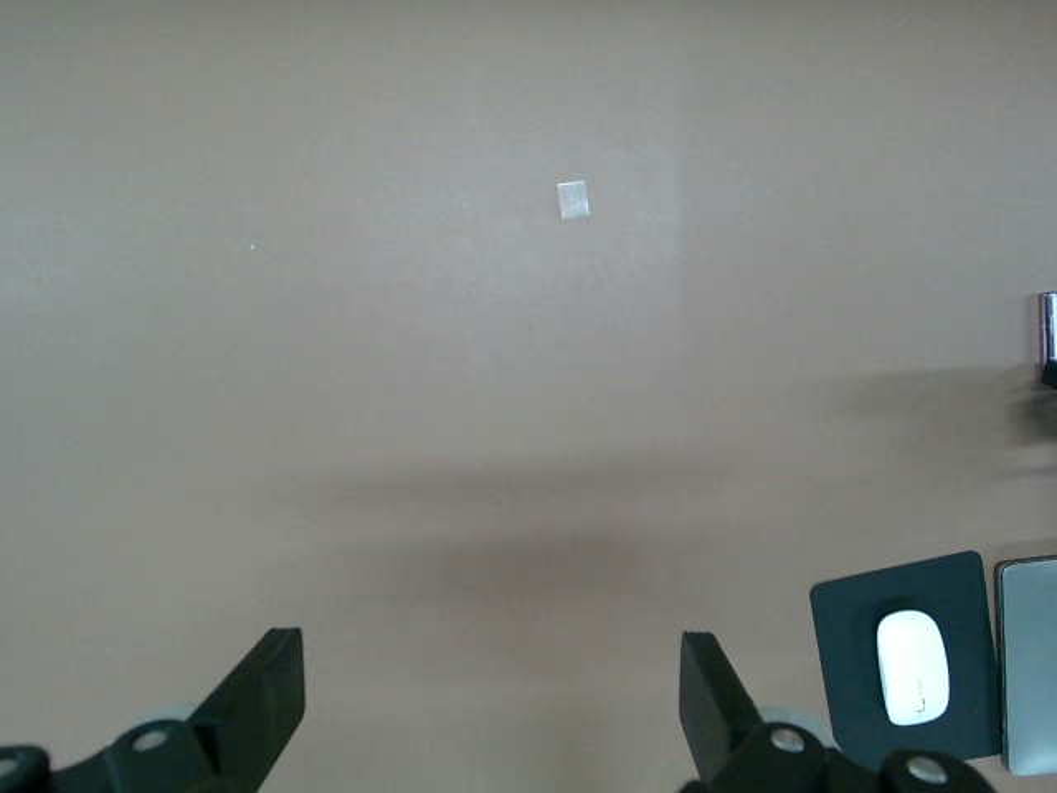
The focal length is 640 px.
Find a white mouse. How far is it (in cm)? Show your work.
Location: (910, 666)
Opposite edges: (906, 610), (921, 724)
Size in pixels = sqrt((921 - 906)**2 + (724 - 610)**2) = 115 px
True size ~ 10.8 cm
Distance = focal length * true size / size in pixels = 640 * 10.8 / 115 = 60.1 cm
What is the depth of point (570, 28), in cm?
52.8
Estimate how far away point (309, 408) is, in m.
0.565
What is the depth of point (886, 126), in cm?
53.9
